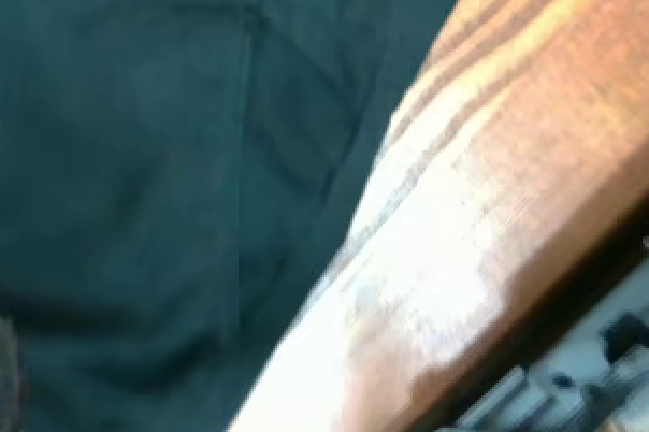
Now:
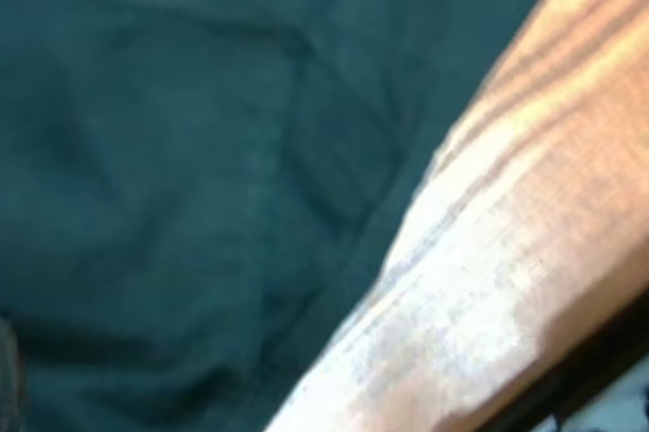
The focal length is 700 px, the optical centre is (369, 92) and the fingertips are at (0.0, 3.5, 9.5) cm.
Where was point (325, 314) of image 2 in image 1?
[299, 277]
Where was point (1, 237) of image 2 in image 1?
out of view
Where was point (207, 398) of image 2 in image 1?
[192, 364]
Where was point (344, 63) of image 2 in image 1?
[299, 35]
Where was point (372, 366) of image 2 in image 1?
[348, 326]
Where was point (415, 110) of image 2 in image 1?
[369, 77]
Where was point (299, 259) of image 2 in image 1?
[269, 224]
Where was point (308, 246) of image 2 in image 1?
[277, 211]
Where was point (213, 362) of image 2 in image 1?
[195, 328]
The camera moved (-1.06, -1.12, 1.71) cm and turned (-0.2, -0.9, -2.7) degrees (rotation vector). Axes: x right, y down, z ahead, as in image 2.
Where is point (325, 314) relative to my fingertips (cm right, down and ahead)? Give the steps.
Match in image 1: (299, 277)
Lens distortion: small
With the camera's turn undone = (299, 277) rotated by (0.2, 0.9, 2.7) degrees = (302, 271)
Parallax in y = 271 - 314 = -43 px
Pixels from centre = 271 - 92 = 179 px
Depth = (focal length × move down - pixels from centre × move ahead) / parallax = (700 × (-1.12) - 179 × 1.71) / (-43) = (-784 - 306.09) / (-43) = -1090.09 / (-43) = 25.4 cm
Right of the camera = (x - centre x) × depth / focal length = (325 - 369) × 25.4 / 700 = -1.6 cm
Down from the camera = (y - centre y) × depth / focal length = (314 - 92) × 25.4 / 700 = 8.1 cm
Offset = (right, down, depth) - fingertips = (-1.6, 8.1, 25.4) - (0.0, 3.5, 9.5) = (-1.6, 4.6, 15.9) cm
Between the fingers? no
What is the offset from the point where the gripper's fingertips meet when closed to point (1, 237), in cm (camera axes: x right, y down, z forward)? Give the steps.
Match in image 1: out of view, so can't triangulate
Depth by eye ≈ 22.5 cm
Right of the camera ≈ -12.0 cm
Down from the camera ≈ 4.7 cm
Offset = (right, down, depth) - fingertips = (-12.0, 4.7, 22.5) - (0.0, 3.5, 9.5) = (-12.0, 1.2, 13.0) cm
Between the fingers? no
